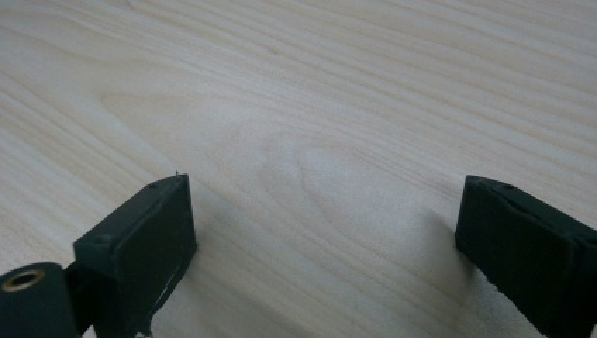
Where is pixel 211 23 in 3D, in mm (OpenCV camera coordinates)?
(-42, -72, 150)

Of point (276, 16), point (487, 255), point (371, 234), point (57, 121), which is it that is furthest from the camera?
point (276, 16)

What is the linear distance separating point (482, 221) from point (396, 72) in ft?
0.263

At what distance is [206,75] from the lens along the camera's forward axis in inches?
5.27

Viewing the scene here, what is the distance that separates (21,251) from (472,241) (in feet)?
0.451

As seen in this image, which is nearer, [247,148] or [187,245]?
[187,245]

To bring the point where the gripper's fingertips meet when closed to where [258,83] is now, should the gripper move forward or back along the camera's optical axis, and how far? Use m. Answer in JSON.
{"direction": "forward", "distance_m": 0.019}

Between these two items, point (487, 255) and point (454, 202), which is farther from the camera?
point (454, 202)

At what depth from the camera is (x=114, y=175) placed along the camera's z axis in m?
0.111

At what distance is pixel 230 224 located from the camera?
0.102 meters

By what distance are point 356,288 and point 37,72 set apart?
160 mm

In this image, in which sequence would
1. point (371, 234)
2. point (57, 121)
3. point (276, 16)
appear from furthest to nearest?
point (276, 16) > point (57, 121) > point (371, 234)

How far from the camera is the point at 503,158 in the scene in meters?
0.114

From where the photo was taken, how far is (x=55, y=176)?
4.36 inches

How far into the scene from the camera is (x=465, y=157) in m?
0.114

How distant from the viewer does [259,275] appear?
9.5 cm

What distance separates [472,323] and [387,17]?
136mm

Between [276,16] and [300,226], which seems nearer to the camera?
[300,226]

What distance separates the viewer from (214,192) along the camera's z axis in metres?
0.108

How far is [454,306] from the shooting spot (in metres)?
0.091

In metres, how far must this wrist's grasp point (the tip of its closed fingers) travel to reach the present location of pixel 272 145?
0.024

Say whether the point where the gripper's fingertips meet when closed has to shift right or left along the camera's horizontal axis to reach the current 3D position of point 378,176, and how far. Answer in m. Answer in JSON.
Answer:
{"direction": "right", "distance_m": 0.020}

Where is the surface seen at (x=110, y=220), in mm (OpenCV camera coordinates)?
(-38, 11, 62)

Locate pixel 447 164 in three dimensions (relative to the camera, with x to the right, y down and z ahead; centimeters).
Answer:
(5.5, -0.2, 11.3)

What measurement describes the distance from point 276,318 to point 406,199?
5.8 cm

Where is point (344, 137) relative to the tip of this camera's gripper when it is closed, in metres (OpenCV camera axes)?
(0.009, -0.019, 0.006)
